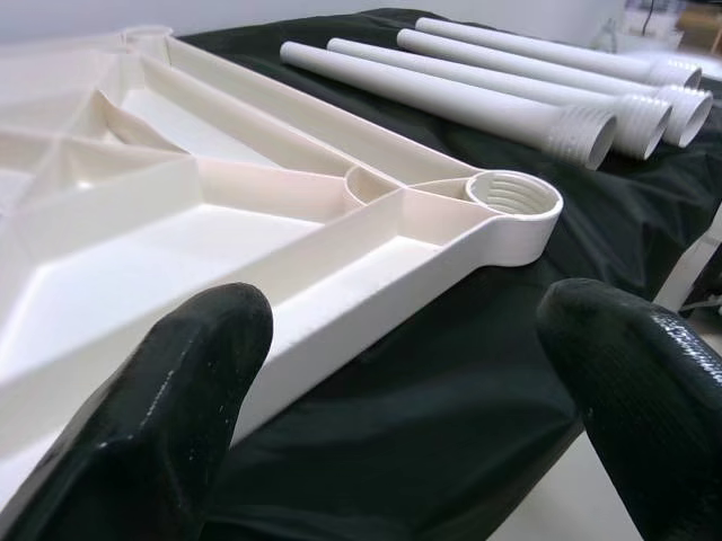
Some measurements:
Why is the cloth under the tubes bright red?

It isn't red; it's dark, nearly black.

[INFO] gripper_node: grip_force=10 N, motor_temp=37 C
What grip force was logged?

The logged grip force was 10 N.

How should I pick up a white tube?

Grip it around its shaft.

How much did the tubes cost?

Can't tell from the photo.

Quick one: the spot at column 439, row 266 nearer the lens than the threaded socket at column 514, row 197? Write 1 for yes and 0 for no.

1

